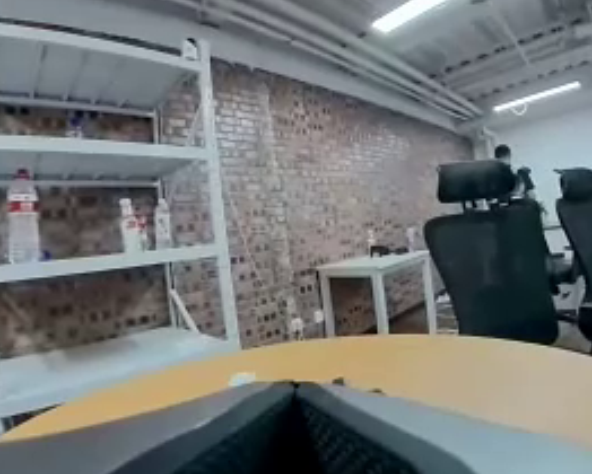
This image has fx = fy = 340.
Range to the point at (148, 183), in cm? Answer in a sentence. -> Measured from the camera, the point at (148, 183) is 174.8 cm away.
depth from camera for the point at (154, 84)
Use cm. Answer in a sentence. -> The point at (154, 84) lies at roughly 143.7 cm from the camera.
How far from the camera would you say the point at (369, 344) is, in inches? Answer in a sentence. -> From the viewpoint of this photo, the point at (369, 344) is 29.5 in away.
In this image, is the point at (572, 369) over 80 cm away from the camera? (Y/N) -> N
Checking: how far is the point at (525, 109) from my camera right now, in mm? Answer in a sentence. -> The point at (525, 109) lies at roughly 3621 mm from the camera.
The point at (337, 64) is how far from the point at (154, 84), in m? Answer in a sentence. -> The segment joining the point at (154, 84) and the point at (337, 64) has a length of 1.977 m.
